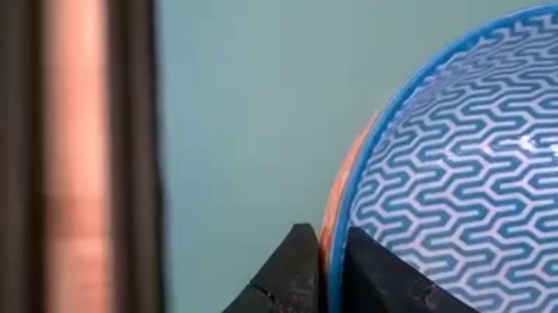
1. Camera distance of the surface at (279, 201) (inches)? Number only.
8
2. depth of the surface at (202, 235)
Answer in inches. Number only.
8
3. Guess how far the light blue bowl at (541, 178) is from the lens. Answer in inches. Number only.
5
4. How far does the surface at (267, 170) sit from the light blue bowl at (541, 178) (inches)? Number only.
4
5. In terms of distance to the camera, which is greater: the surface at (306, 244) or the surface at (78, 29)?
surface at (78, 29)
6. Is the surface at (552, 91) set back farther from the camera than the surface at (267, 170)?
no
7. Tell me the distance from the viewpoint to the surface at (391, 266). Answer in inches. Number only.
3
